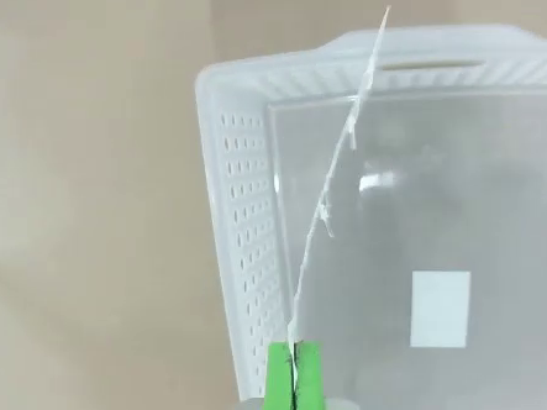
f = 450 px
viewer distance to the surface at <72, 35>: 298mm.
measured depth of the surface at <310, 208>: 269mm.
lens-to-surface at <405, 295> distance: 262mm.
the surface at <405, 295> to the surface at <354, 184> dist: 75mm.
